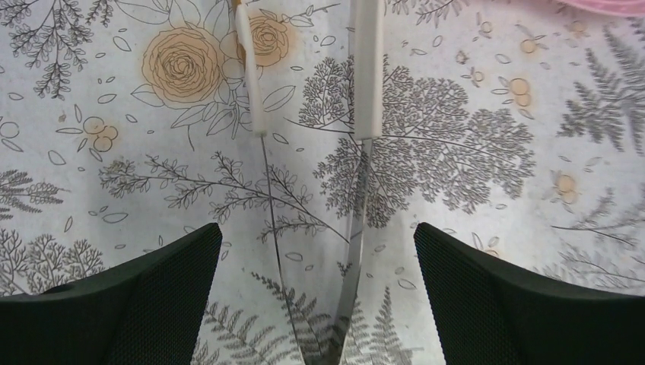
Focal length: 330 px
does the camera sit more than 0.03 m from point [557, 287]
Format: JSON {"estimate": true}
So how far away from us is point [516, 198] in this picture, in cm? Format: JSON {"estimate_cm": 17.7}
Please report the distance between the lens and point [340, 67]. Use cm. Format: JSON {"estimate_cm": 16.9}
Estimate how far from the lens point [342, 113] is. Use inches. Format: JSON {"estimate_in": 6.6}
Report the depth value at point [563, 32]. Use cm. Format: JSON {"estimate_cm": 18.4}
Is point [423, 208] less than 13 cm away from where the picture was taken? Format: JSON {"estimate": false}
